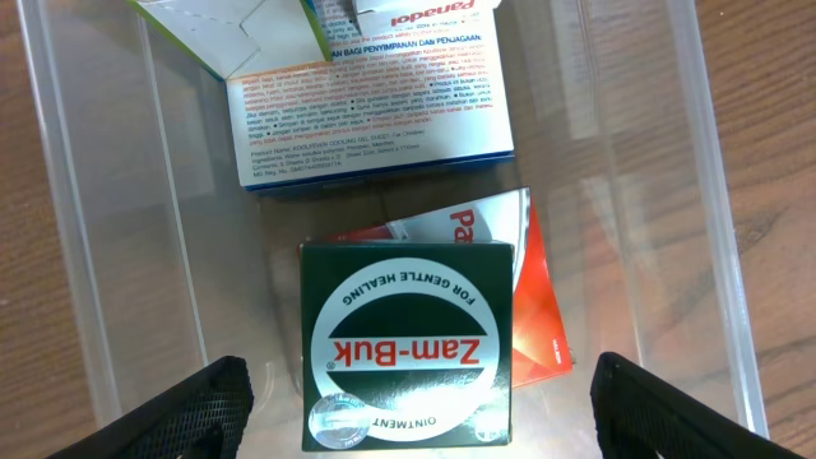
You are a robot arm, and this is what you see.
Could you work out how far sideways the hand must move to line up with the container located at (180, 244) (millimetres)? left 97
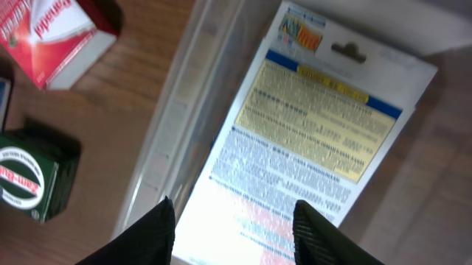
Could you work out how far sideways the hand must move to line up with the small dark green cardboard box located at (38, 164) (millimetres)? left 164
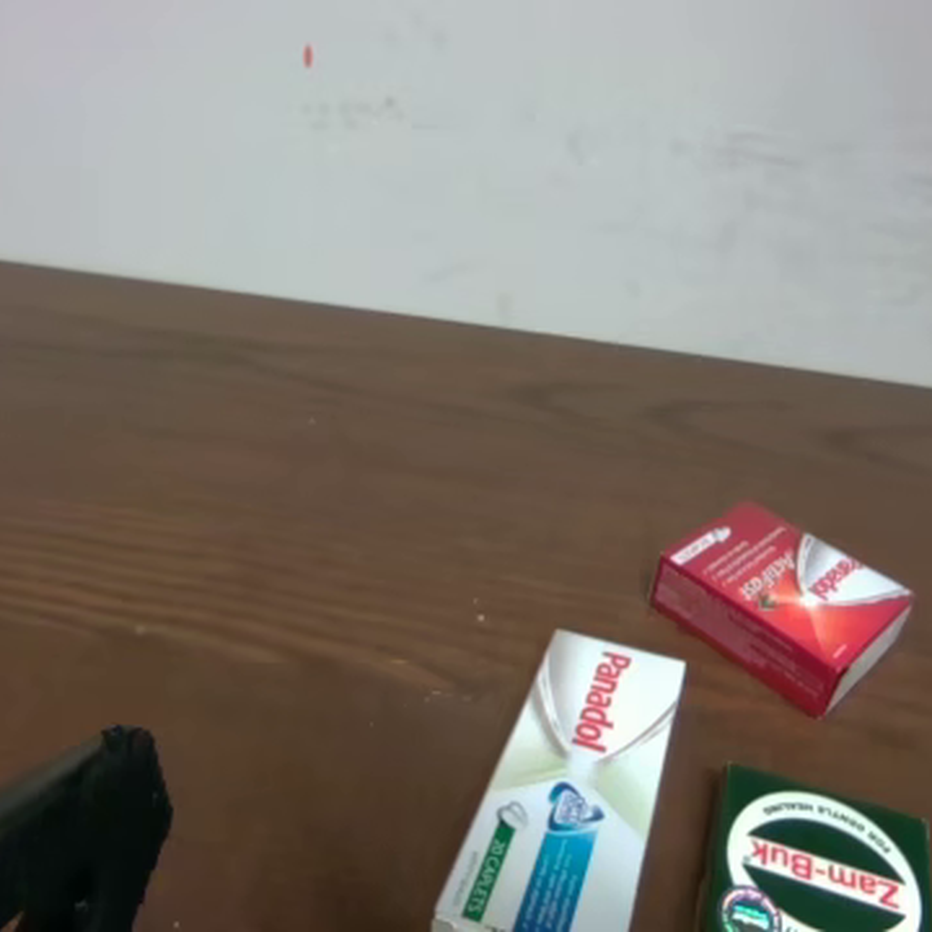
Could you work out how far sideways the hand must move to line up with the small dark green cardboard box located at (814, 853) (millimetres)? right 82
